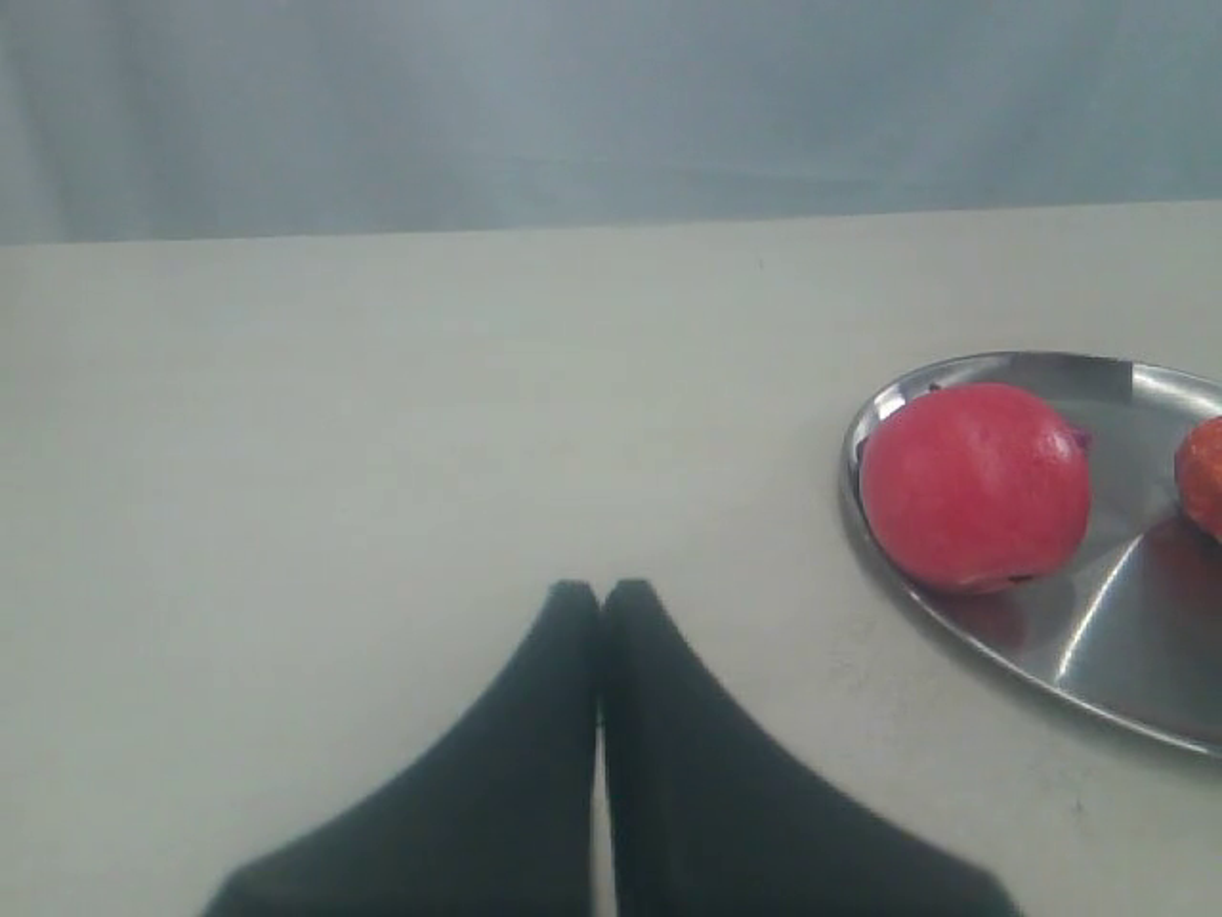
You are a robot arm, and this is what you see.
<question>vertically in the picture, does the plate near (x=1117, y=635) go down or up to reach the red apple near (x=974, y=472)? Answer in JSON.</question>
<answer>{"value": "up"}</answer>
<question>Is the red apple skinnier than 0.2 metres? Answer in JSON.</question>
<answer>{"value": true}</answer>
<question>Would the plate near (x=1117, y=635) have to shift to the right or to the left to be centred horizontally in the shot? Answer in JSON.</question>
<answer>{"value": "left"}</answer>
